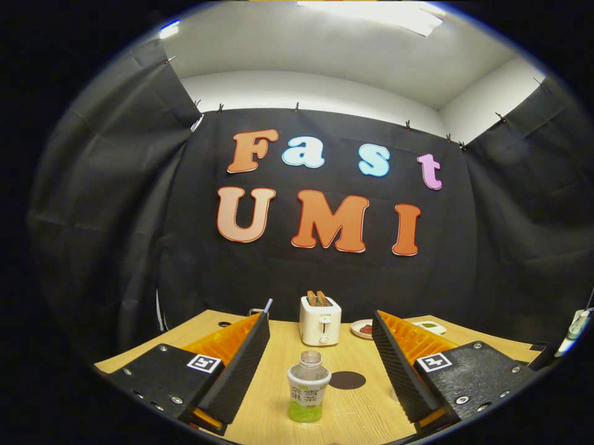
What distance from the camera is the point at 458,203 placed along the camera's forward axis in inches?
37.47

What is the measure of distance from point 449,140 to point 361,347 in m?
1.672

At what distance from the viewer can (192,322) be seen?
57.9 cm

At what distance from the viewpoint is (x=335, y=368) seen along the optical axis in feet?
1.116

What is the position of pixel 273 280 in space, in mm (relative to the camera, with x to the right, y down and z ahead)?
(-105, 280, 820)

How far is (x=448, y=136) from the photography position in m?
1.148

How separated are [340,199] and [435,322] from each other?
0.792 metres

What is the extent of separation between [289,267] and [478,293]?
112.7cm

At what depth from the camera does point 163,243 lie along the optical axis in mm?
805

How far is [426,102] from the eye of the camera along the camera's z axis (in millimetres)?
1861

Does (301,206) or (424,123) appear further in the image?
(424,123)

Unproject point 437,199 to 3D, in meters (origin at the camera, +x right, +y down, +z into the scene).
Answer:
(0.792, -0.159, 0.948)

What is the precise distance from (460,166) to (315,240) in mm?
1211

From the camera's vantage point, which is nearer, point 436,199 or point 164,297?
point 164,297

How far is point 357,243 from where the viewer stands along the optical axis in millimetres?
850

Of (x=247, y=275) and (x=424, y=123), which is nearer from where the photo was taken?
(x=247, y=275)

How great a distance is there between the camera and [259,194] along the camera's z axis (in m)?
0.912

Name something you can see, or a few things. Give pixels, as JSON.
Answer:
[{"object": "desk", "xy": [354, 420]}]
